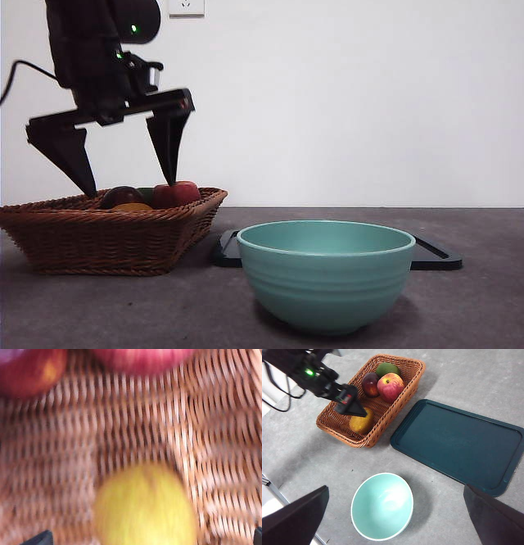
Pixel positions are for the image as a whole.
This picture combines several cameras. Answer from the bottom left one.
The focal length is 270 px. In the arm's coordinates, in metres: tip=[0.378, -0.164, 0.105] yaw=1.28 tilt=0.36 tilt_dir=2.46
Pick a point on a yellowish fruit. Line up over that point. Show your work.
Yellowish fruit: at (145, 525)
Where the gripper would land: (150, 524)
Error right in the picture ≈ -0.003 m
Error up in the picture ≈ -0.001 m
Picture right, in the arm's axes = (cos(yaw), sin(yaw)) = (cos(1.28), sin(1.28)) = (0.287, 0.958)
Picture up, in the arm's axes = (-sin(yaw), cos(yaw)) = (-0.958, 0.287)
Move = error right × picture right + error up × picture up = -0.003 × (0.287, 0.958) + (-0.001) × (-0.958, 0.287) = (0.000, -0.003) m
Goal = tip + move = (0.378, -0.164) + (0.000, -0.003) = (0.378, -0.167) m
Distance to move = √(0.000² + (-0.003)²) = 0.003 m
Already lined up (within 0.02 m)? 0.003 < 0.02, so yes
